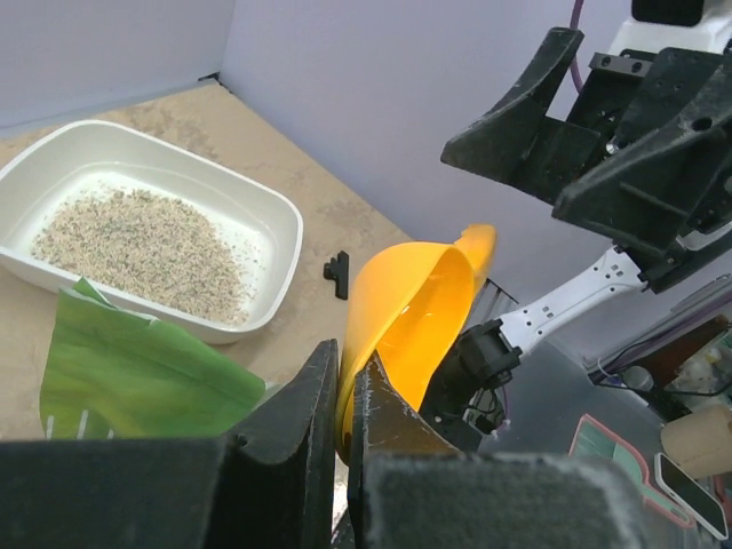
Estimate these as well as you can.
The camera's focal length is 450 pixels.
1. What depth would a depth sensor at the camera report for the surface at (458, 313)? Reply in plain English.
Looks like 20.8 cm.
2. Could you estimate how far the box at (288, 232) is from the camera? Reply in plain English.
69.0 cm, roughly.
3. what depth is the surface at (456, 105) at
Reply in plain English.
That's 78.1 cm.
4. How far off is the surface at (630, 384) from whoever took this picture? Reply in plain English.
It's about 89.5 cm away.
5. Judging from the image, how far is the surface at (458, 313) from the box at (288, 232)? Reply in plain English.
My estimate is 51.9 cm.
6. How far is the surface at (630, 384) located from the surface at (591, 370)? Reply in plain English.
Best guess: 9.0 cm.
7. Less than 200 cm between the lens and the surface at (523, 392)? Yes or no?
yes
